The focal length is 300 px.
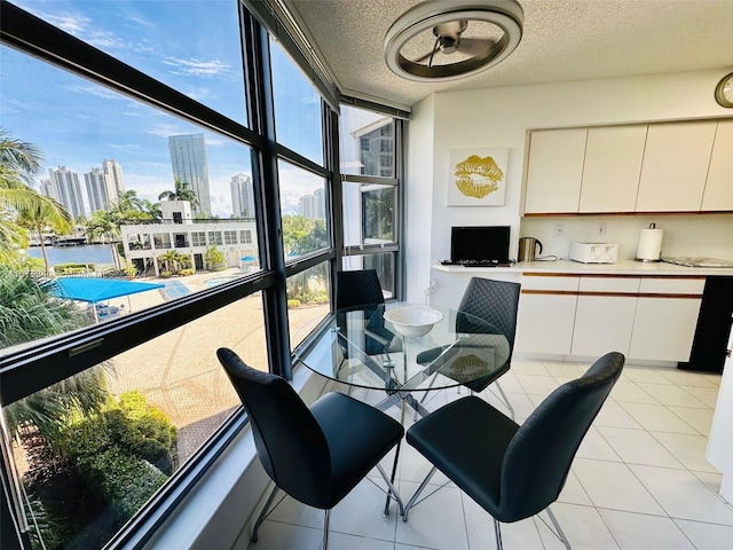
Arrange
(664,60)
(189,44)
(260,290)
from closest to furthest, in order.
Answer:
(189,44), (260,290), (664,60)

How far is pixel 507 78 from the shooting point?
2580mm

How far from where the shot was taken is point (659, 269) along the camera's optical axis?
252 cm

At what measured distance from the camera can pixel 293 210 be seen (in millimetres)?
2033

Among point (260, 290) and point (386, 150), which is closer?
point (260, 290)

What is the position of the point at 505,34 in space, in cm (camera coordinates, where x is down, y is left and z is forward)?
(-103, -60, 129)

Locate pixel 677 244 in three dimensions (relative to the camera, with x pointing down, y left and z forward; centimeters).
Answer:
(-30, -303, 291)

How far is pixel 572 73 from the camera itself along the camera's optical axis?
8.21 ft

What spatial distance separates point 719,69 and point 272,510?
4445mm

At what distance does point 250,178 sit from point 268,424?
121cm

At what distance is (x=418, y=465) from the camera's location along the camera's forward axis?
170cm

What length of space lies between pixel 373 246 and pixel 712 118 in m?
3.09

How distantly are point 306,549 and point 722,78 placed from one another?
433 centimetres

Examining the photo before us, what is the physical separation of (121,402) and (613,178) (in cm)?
371

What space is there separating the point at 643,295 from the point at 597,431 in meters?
1.38

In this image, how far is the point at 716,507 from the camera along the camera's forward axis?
1419 millimetres

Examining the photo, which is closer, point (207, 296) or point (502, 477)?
point (502, 477)

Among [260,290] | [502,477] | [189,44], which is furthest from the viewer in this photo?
[260,290]

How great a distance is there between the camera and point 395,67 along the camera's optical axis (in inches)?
58.0

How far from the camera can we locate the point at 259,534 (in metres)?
1.33

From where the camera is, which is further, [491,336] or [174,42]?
[491,336]

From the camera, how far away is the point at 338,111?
2619 mm

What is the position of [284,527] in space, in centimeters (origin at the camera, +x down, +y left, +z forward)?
(115, 37, 136)
